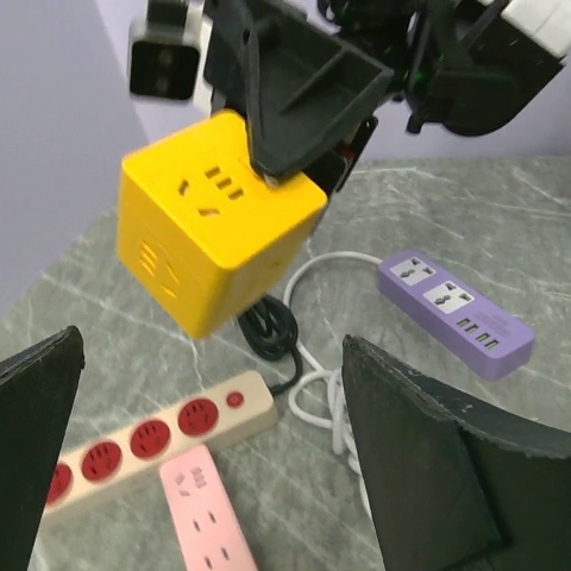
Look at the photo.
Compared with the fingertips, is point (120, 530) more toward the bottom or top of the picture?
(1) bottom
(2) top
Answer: 1
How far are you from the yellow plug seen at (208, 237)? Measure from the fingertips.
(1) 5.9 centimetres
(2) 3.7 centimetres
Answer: 2
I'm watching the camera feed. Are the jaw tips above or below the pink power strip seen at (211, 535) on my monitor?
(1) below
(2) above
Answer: 2
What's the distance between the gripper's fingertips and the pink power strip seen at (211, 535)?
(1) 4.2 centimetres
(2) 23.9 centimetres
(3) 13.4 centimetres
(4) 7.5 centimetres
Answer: 2
